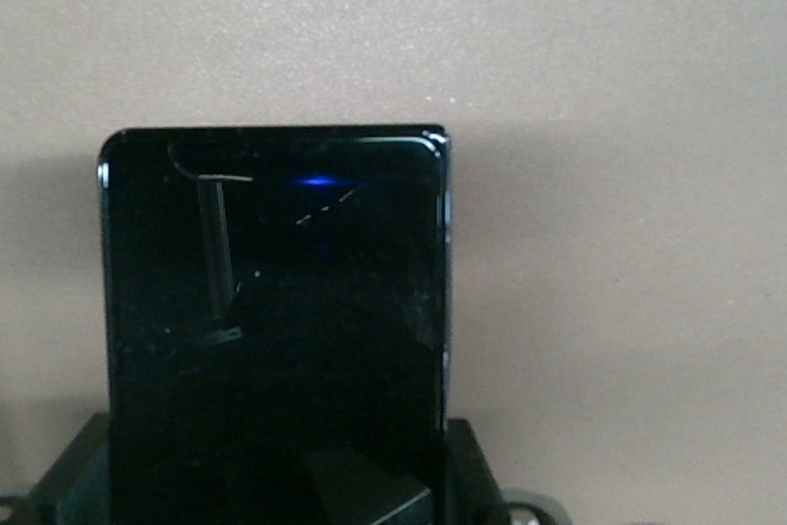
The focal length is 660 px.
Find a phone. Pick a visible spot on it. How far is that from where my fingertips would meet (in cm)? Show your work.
Where the fingertips would meet: at (286, 442), depth ≈ 16.4 cm
Phone: at (278, 256), depth ≈ 12.9 cm
Ahead = object depth − fingertip depth = 12.9 − 16.4 = -3.5 cm
Right of the fingertips ≈ 0.1 cm
Down from the fingertips ≈ -4.9 cm
Total distance = √(ahead² + right² + down²) = √((-3.5)² + 0.1² + (-4.9)²) = 6.0 cm
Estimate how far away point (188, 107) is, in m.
0.162
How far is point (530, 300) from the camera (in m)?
0.168
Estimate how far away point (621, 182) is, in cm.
16.3
